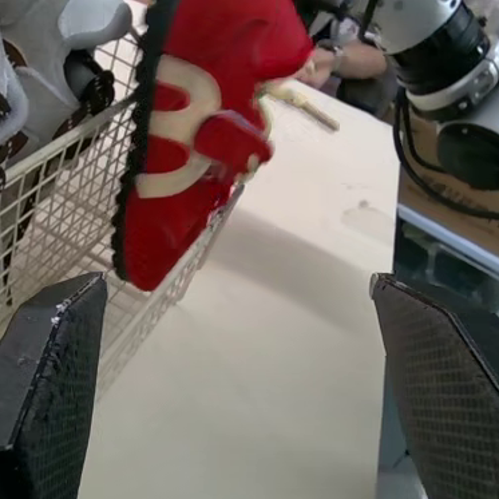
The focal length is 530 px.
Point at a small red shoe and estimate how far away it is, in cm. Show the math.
Position in the image: (224, 35)
Edges: (135, 106), (269, 157)
Apparent span = √((269 − 135)² + (157 − 106)²) = 143 px
True span ≈ 5.6 cm
Distance = focal length × true span ÷ apparent span = 530 × 5.6 ÷ 143 = 20.8 cm
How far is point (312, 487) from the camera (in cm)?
30.4
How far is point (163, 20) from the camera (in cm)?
18.8
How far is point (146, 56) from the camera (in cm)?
19.3
